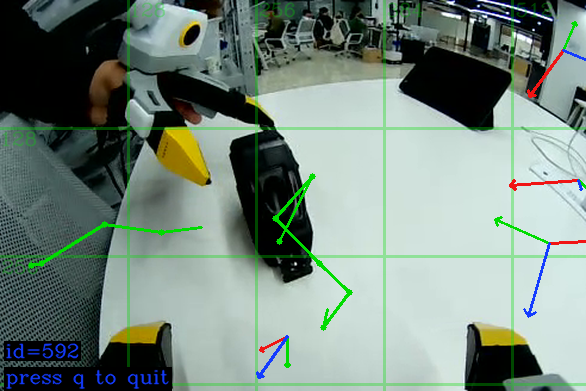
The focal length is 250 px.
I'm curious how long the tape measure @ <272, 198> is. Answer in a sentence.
The maximum extent of the tape measure @ <272, 198> is roughly 11 cm.

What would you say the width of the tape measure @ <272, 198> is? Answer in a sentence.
Side to side, the width of the tape measure @ <272, 198> is about 5 cm.

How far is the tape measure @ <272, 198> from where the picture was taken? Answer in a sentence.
The tape measure @ <272, 198> appears at a camera distance of 16 cm.

